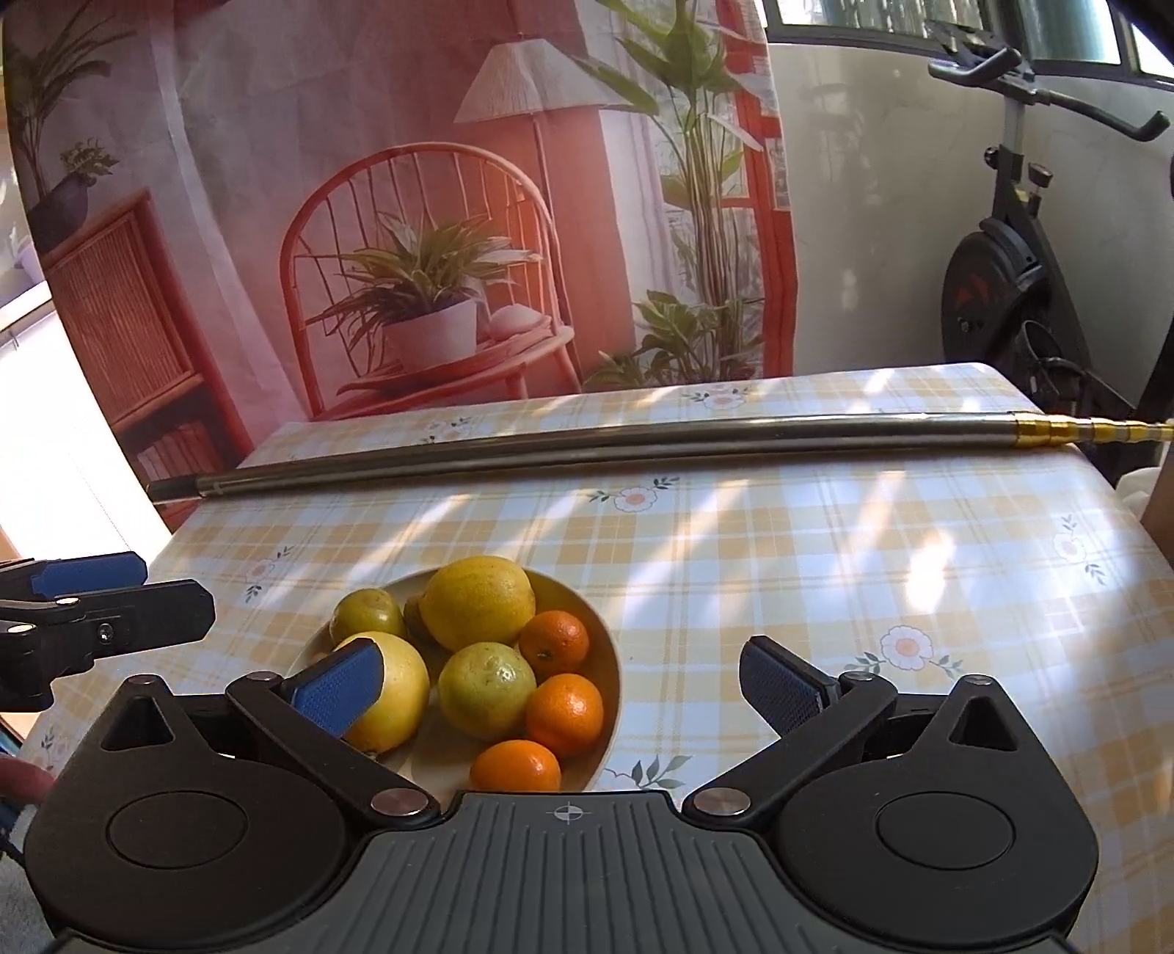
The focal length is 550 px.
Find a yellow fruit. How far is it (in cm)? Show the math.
Position in the image: (478, 597)
Endpoints: (421, 611), (534, 593)
Size in pixels = sqrt((534 - 421)**2 + (611 - 593)**2) = 114 px
Actual size ~ 6.3 cm
Distance = focal length * actual size / size in pixels = 550 * 6.3 / 114 = 30.4 cm
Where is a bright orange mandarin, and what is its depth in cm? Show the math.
Position in the image: (564, 710)
Endpoints: (534, 692), (599, 736)
Size in pixels = sqrt((599 - 534)**2 + (736 - 692)**2) = 78 px
Actual size ~ 3.5 cm
Distance = focal length * actual size / size in pixels = 550 * 3.5 / 78 = 24.7 cm
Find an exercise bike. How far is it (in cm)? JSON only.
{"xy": [1009, 312], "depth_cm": 76.8}
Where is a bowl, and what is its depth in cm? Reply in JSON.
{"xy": [438, 756], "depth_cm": 25.3}
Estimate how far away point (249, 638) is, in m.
0.355
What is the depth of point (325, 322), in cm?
68.5
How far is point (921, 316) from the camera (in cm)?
120.6
